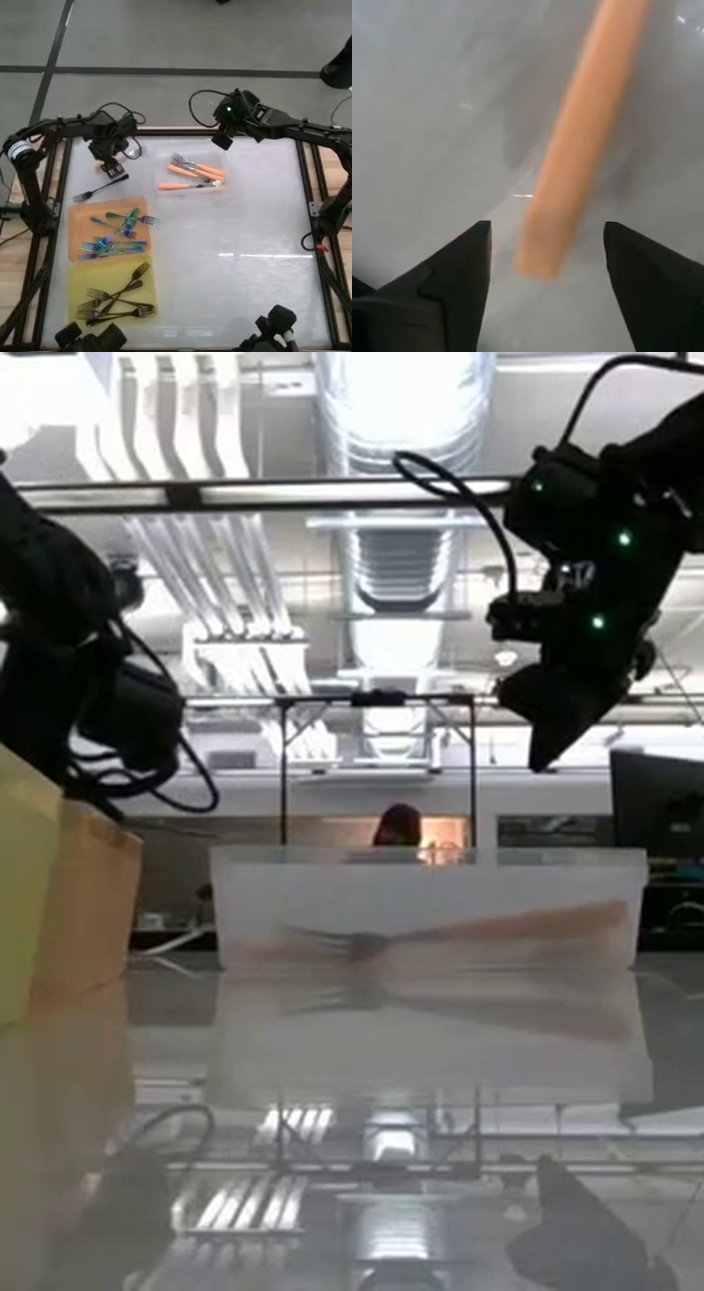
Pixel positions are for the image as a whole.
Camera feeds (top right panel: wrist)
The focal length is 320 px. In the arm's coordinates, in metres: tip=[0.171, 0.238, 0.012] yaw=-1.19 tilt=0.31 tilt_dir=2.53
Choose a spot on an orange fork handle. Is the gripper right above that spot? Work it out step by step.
Orange fork handle: pixel (575, 147)
Where the gripper would land: (556, 211)
Gap right in the image ≈ 0.005 m
Gap up in the image ≈ 0.027 m
Image right, in the arm's axes = (cos(yaw), sin(yaw)) = (cos(-1.19), sin(-1.19)) = (0.372, -0.928)
Image up, in the arm's axes = (-sin(yaw), cos(yaw)) = (0.928, 0.372)
Move = gap right · image right + gap up · image up = 0.005 · (0.372, -0.928) + 0.027 · (0.928, 0.372) = (0.027, 0.005) m
Goal = tip + move = (0.171, 0.238) + (0.027, 0.005) = (0.198, 0.243) m
Length of the move = √(0.027² + 0.005²) = 0.027 m
Lined up (within 0.02 m)? 0.027 ≥ 0.02, so no
